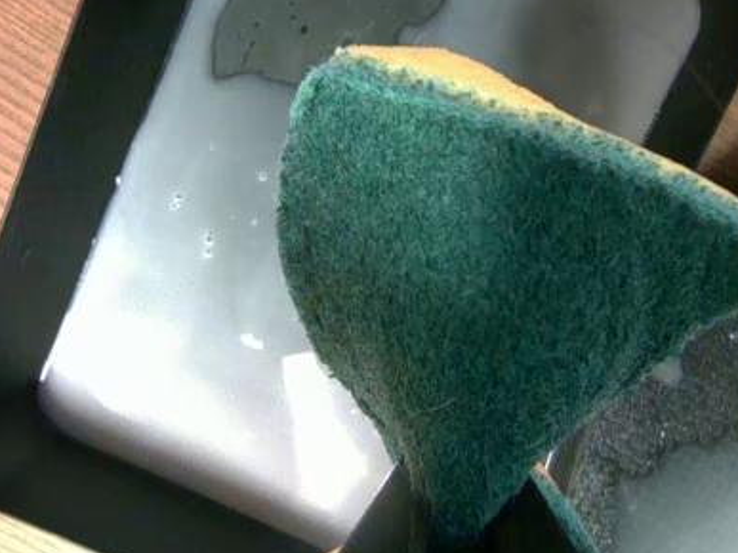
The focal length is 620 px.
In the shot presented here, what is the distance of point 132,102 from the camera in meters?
0.228

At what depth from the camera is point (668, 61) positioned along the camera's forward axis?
0.668ft

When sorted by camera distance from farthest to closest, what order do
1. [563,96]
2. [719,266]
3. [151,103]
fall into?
[151,103], [563,96], [719,266]

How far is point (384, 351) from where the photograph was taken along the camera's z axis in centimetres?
7.6

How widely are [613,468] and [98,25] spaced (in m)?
0.233

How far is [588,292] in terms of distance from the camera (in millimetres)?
67

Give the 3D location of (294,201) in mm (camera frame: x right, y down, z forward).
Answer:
(-9, -10, 81)

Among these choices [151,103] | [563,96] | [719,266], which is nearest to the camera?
[719,266]

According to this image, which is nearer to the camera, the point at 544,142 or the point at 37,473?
the point at 544,142

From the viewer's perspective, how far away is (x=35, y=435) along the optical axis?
25.1 cm

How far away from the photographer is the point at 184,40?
0.229 m

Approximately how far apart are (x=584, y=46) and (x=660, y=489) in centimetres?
17.0

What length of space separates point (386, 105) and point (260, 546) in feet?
0.720

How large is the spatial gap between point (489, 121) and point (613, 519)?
21.6cm

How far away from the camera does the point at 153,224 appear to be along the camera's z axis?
0.241 meters

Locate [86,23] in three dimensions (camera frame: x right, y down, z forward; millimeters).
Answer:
(-82, -75, 193)

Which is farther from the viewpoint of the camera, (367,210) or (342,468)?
(342,468)

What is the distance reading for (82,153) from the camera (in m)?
0.219

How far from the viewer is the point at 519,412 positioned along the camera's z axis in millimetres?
71

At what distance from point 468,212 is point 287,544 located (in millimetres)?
218

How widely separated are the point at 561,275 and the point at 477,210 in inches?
0.47

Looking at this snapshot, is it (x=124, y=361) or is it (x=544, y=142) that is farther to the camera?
(x=124, y=361)

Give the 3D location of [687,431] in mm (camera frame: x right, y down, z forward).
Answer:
(122, 60, 223)
